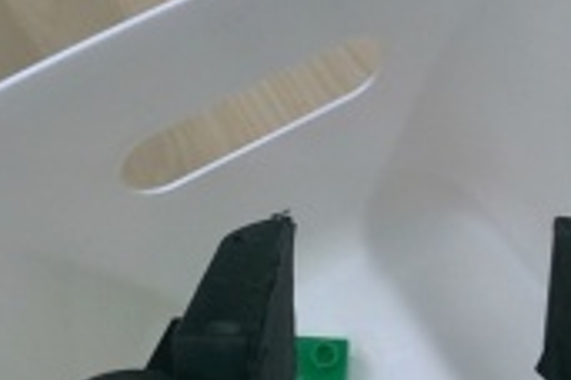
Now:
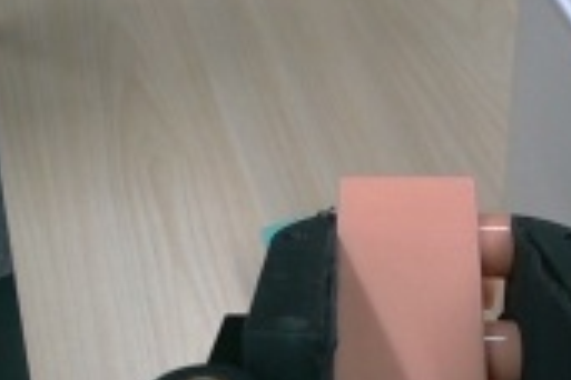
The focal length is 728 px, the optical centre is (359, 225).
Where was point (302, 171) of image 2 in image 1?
out of view
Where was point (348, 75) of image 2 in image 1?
out of view
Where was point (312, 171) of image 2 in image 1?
out of view
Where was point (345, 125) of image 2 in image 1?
out of view
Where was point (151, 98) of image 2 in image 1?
out of view
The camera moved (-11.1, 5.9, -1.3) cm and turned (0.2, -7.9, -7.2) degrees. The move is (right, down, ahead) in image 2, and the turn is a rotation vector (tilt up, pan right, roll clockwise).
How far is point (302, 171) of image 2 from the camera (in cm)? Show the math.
Match in image 1: out of view, so can't triangulate
Estimated depth ≈ 31.9 cm
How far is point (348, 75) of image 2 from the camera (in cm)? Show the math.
Match in image 1: out of view, so can't triangulate
Estimated depth ≈ 34.2 cm
